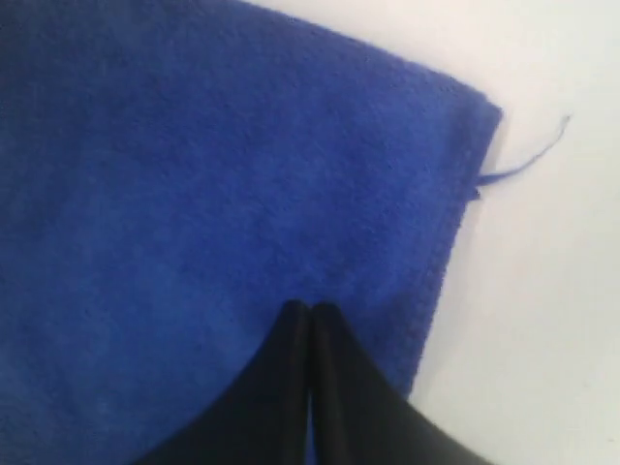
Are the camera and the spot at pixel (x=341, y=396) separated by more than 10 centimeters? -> no
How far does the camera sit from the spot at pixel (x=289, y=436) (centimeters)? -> 6.4 centimeters
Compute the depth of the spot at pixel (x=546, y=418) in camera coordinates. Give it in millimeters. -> 151 millimeters
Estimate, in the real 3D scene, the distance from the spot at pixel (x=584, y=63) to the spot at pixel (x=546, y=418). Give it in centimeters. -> 11.0 centimeters
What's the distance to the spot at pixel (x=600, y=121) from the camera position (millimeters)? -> 146 millimeters
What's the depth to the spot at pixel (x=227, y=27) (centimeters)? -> 14.9 centimeters
